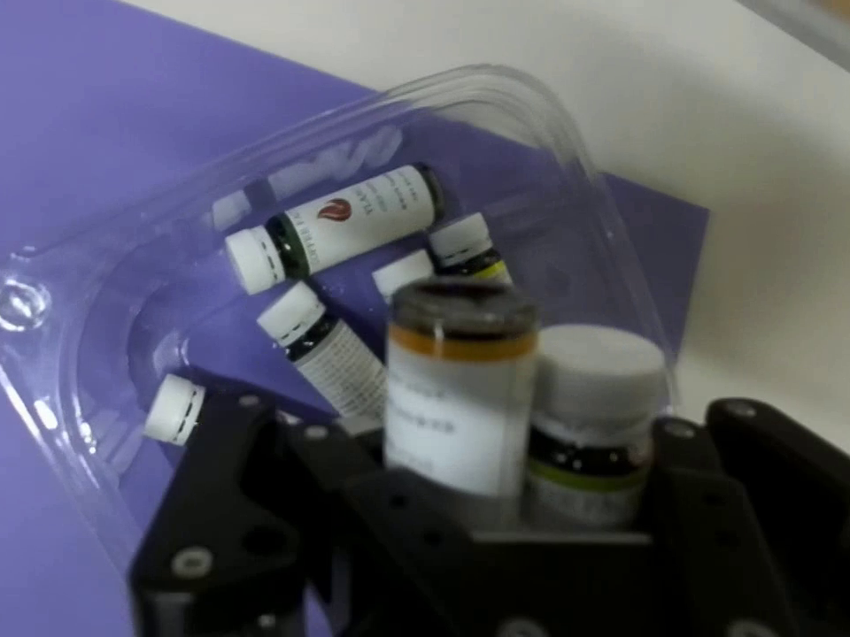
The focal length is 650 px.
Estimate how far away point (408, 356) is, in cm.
10.9
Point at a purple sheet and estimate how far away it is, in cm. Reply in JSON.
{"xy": [31, 107], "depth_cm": 21.7}
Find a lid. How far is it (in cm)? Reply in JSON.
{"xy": [251, 250], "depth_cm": 21.8}
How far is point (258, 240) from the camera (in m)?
0.220
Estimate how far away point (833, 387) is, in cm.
32.9
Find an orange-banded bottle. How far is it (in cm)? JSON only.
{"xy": [464, 319], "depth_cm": 10.5}
